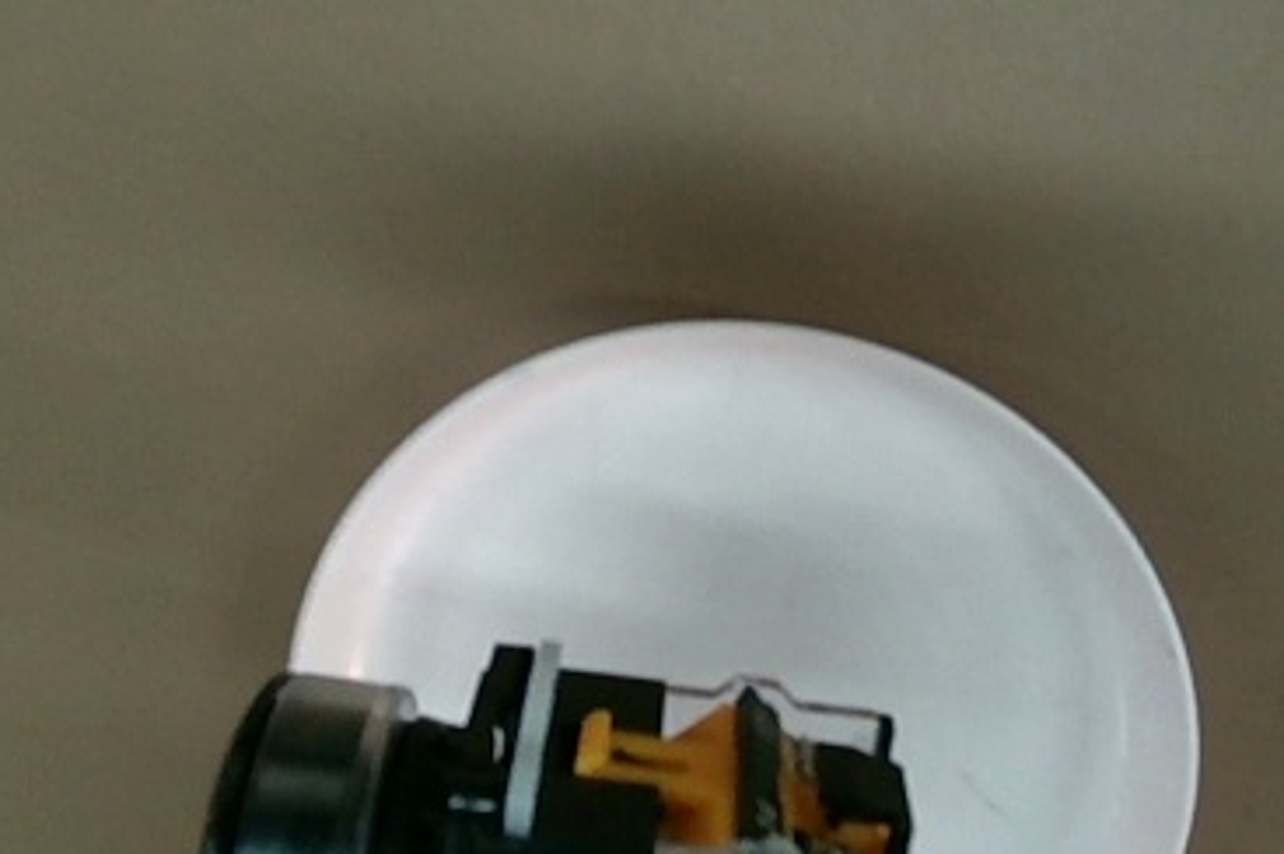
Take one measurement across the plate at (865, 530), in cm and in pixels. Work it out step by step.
Actual size ≈ 16.7 cm
Edges: (421, 428), (1195, 789)
Size in the image = √((1195 - 421)² + (789 - 428)²) = 854 px
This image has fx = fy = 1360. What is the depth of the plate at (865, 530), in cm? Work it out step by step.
Depth = focal length · actual size / size in the image = 1360 · 16.7 / 854 = 26.6 cm
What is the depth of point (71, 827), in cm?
32.1
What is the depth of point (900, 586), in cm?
27.9
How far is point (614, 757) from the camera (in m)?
0.132
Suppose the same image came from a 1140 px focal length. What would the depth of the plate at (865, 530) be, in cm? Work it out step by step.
Depth = focal length · actual size / size in the image = 1140 · 16.7 / 854 = 22.3 cm
